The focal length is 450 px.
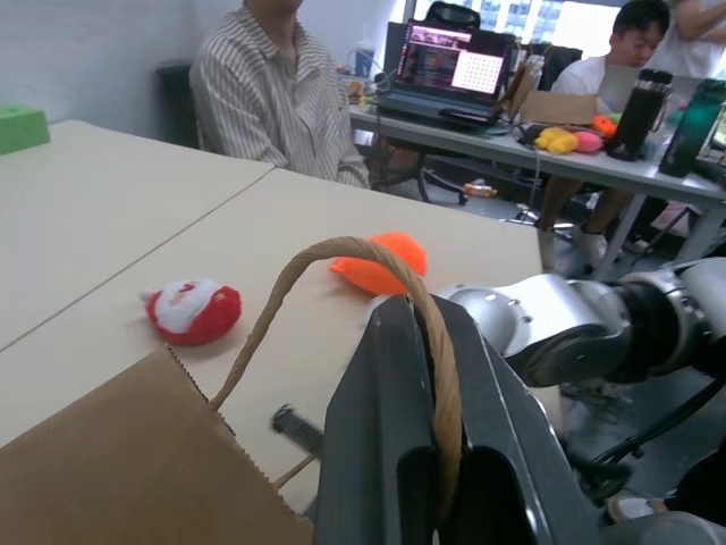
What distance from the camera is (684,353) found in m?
0.27

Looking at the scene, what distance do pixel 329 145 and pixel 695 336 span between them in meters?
0.98

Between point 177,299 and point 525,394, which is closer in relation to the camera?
point 525,394

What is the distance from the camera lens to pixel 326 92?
1.11 metres

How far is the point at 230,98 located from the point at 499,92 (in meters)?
0.81

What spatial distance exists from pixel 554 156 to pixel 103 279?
102.0cm

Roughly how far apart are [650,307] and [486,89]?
1.25 metres

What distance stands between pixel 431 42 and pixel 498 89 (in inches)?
9.87

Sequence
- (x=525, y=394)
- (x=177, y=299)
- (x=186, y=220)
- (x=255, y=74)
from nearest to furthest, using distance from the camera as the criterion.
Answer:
(x=525, y=394)
(x=177, y=299)
(x=186, y=220)
(x=255, y=74)

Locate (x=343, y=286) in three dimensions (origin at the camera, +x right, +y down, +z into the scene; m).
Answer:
(-0.013, 0.010, 0.450)

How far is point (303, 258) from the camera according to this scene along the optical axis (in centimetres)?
10.2

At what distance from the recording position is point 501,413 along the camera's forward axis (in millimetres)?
62

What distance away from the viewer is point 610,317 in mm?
260

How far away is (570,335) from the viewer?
246 millimetres

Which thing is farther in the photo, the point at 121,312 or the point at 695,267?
the point at 121,312

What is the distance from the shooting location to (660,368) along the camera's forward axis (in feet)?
0.91

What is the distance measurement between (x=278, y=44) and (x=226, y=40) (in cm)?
11.4

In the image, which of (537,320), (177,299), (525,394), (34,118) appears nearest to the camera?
(525,394)

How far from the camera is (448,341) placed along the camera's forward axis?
6.8 centimetres

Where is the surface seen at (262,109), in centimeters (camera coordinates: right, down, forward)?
(-21.7, -38.8, 103.4)

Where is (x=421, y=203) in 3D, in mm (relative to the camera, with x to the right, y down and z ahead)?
(98, -109, 671)

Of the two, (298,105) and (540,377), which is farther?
(298,105)

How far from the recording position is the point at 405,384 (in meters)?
0.06
